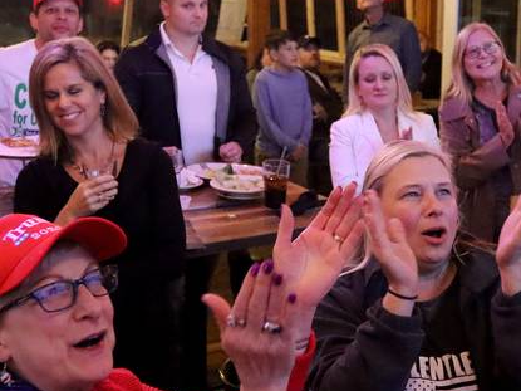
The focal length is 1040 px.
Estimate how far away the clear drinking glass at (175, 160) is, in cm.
395.0
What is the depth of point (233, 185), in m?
3.88
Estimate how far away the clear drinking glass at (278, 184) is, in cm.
373.0
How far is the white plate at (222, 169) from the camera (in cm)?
407.0
